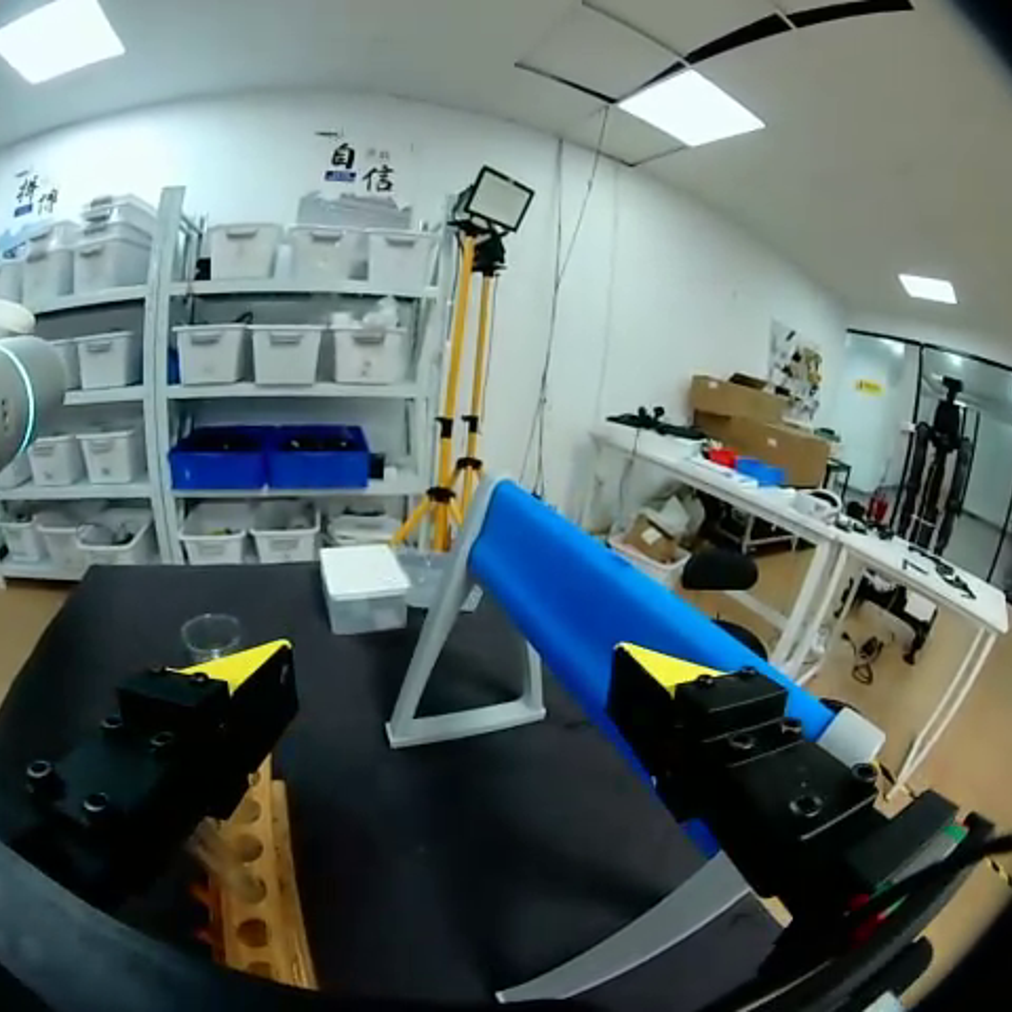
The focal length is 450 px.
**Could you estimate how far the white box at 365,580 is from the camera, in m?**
0.557

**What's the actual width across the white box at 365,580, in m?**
0.106

